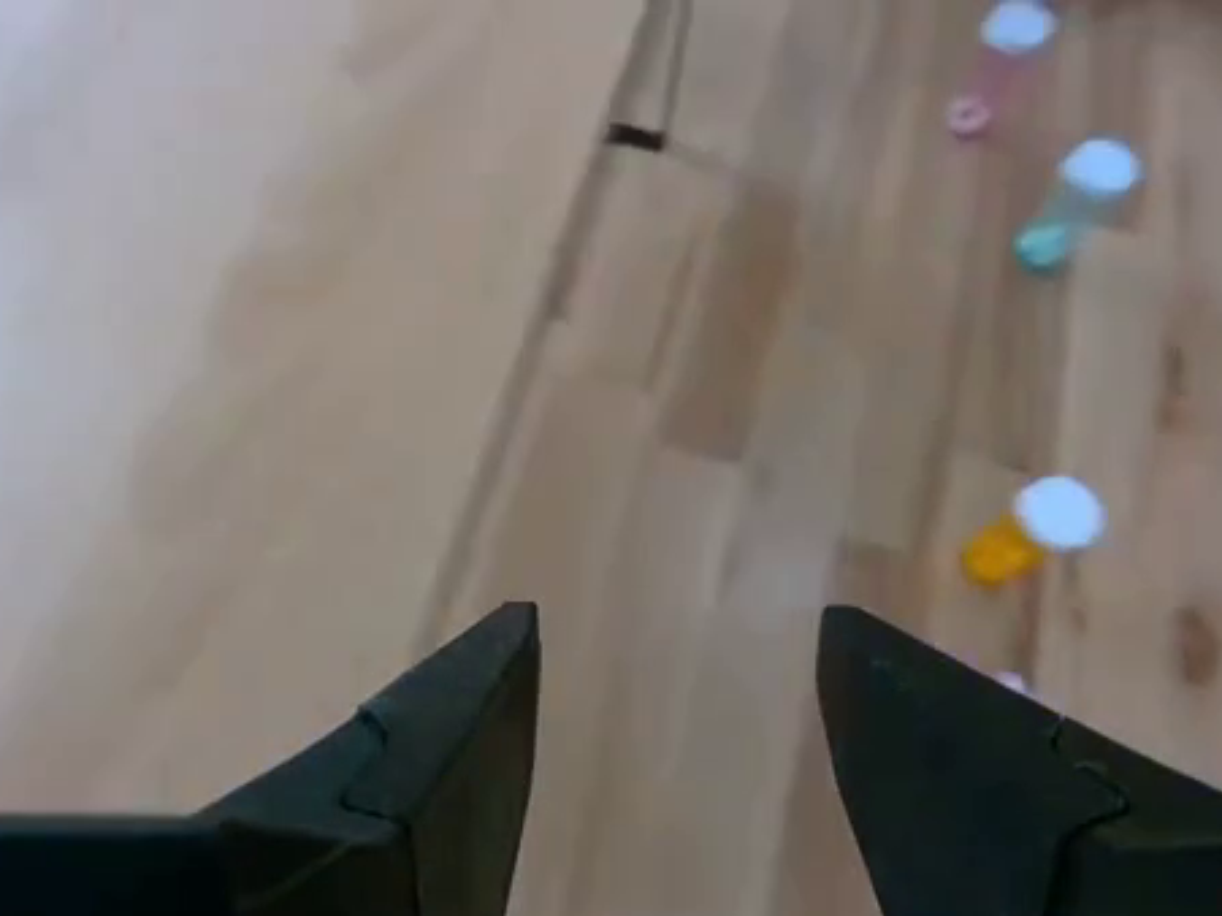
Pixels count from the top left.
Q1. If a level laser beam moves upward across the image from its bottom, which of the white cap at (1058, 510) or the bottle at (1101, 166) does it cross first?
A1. The white cap.

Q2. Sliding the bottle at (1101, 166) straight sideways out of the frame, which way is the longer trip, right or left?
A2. Left.

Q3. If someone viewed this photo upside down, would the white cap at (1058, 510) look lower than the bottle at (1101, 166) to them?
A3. No.

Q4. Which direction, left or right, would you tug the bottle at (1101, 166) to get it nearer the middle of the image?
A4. Left.

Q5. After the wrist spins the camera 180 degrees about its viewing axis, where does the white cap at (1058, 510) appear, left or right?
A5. Left.

